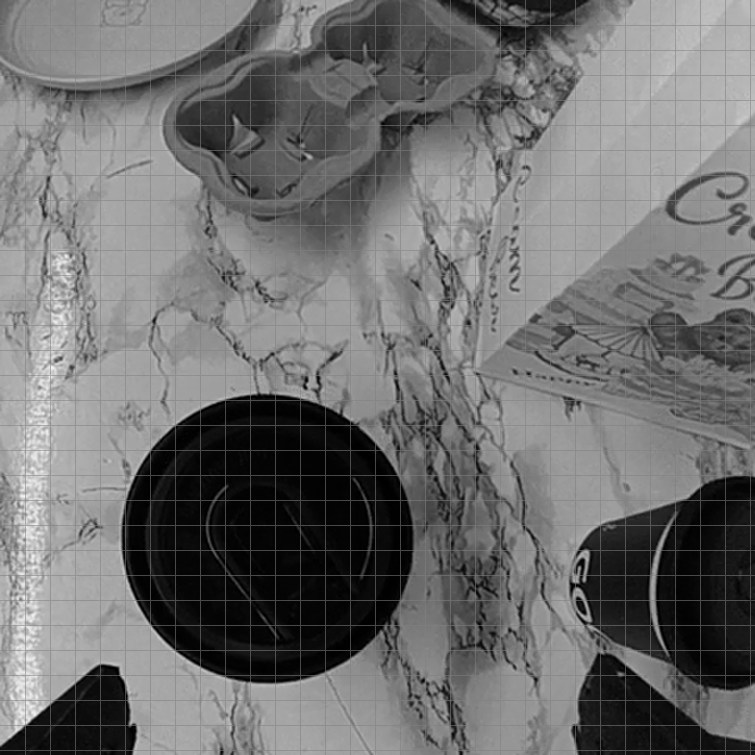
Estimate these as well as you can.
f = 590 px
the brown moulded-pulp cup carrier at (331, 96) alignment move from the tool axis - 1.0 centimetres to the left, 11.2 centimetres up.
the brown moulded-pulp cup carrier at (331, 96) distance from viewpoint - 29.8 centimetres.
